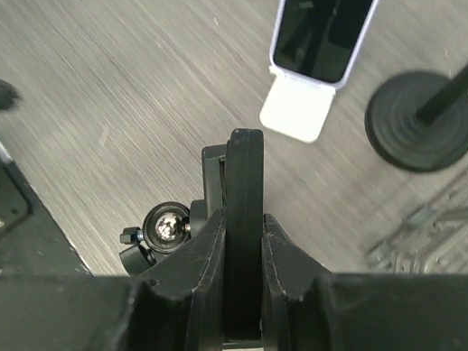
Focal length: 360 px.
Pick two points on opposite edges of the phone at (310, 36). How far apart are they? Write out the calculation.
Actual span ≈ 7.5 cm
Opposite edges: (276, 23), (356, 54)
Apparent span = √((356 - 276)² + (54 - 23)²) = 86 px
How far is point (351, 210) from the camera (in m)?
0.36
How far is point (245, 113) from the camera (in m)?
0.39
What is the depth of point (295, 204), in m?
0.37
